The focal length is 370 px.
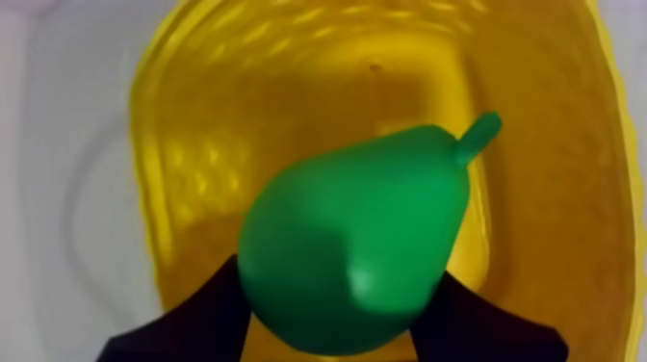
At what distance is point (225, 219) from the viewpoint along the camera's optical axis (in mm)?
202

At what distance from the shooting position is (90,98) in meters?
0.311

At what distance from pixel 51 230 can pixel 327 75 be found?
0.347 m

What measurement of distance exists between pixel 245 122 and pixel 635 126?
0.265m

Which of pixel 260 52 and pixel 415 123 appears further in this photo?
pixel 415 123

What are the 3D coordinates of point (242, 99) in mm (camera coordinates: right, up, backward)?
(-48, 50, -212)

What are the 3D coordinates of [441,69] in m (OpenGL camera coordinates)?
(0.073, 0.070, -0.214)

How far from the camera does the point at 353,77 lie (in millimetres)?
229

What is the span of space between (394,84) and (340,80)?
1.35 inches

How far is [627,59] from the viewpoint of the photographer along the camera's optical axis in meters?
0.187

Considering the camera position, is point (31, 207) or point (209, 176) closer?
point (209, 176)

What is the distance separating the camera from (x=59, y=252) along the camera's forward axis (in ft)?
1.086

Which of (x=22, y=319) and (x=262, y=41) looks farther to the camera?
(x=22, y=319)

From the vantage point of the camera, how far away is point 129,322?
30.1 cm

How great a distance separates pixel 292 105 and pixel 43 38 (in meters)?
0.370

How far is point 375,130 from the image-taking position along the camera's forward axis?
9.00 inches

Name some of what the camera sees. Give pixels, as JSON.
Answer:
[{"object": "pear", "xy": [356, 241]}]

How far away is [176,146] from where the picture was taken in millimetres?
176
